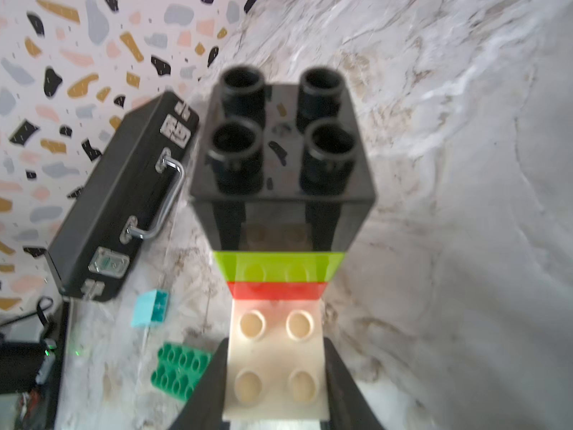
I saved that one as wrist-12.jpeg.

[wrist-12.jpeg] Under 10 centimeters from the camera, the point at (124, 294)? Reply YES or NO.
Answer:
NO
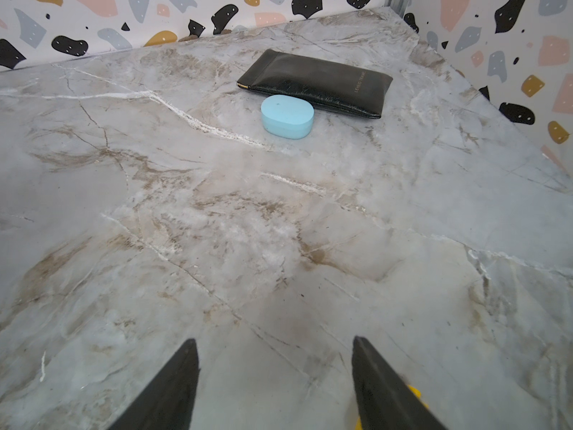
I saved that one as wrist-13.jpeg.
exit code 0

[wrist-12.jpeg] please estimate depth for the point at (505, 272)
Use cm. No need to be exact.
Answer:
roughly 12 centimeters
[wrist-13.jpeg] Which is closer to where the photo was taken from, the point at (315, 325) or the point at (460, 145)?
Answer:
the point at (315, 325)
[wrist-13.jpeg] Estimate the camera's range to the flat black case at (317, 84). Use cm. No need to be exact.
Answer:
roughly 28 centimeters
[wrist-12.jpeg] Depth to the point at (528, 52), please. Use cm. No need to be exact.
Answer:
roughly 15 centimeters
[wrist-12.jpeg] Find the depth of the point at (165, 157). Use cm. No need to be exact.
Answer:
roughly 34 centimeters
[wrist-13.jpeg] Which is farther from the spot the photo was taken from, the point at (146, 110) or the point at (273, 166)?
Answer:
the point at (146, 110)
